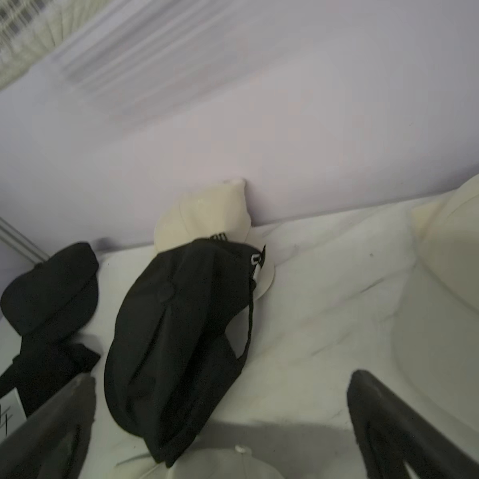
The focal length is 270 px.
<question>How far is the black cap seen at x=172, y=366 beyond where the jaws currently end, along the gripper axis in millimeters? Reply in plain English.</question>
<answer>About 92 mm along the axis.</answer>
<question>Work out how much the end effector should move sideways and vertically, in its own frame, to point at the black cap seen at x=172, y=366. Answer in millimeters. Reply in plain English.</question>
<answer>The alignment correction needed for the black cap seen at x=172, y=366 in the gripper's own frame is 41 mm to the left and 105 mm down.</answer>
